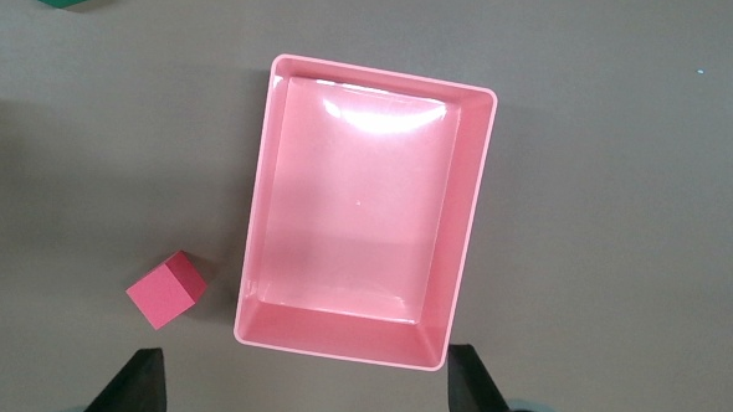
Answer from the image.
[request] Side offset from my fingertips to the bin @ x=471, y=191?
[reply] 159mm to the right.
[request] What is the forward (approach-axis) distance from the jaw tips to the bin @ x=471, y=191?
[reply] Approximately 362mm.
